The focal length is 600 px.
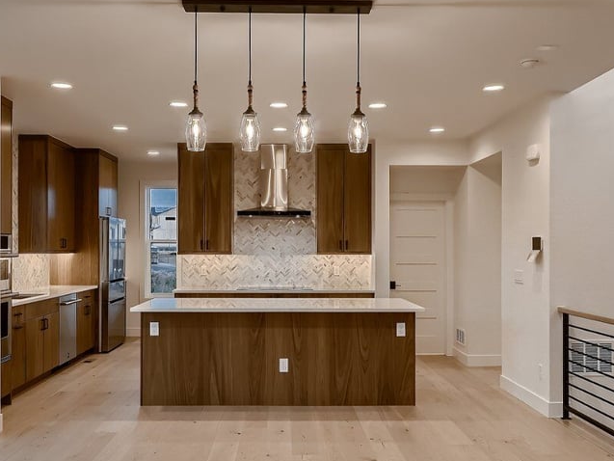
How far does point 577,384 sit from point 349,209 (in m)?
3.10

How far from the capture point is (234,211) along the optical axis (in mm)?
7318

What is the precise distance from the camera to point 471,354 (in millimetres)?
7249

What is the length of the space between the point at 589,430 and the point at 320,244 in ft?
11.5

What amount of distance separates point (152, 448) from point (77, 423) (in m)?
0.90

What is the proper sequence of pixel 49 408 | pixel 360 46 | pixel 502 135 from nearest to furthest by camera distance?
pixel 360 46 → pixel 49 408 → pixel 502 135

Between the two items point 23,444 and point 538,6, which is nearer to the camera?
point 538,6

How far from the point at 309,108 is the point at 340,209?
6.36 ft

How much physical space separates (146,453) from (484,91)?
3797mm

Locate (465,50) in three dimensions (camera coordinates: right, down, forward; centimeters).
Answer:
(101, -116, 395)

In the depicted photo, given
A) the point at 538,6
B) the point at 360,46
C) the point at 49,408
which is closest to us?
the point at 538,6

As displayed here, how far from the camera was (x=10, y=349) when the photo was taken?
4.96 metres

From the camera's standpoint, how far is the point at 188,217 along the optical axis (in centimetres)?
723

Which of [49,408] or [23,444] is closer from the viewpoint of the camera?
[23,444]

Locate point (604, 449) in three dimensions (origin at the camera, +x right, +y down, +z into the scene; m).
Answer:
(2.01, 1.50, 4.22)

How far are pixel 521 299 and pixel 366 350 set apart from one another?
1543mm

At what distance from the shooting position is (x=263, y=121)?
616 cm

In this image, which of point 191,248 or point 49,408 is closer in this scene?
point 49,408

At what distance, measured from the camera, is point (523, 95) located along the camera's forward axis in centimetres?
521

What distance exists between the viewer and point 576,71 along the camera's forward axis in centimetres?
450

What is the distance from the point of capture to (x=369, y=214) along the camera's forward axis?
7308 mm

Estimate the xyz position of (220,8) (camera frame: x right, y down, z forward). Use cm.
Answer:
(-46, -115, 308)

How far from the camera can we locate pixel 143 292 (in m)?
8.73
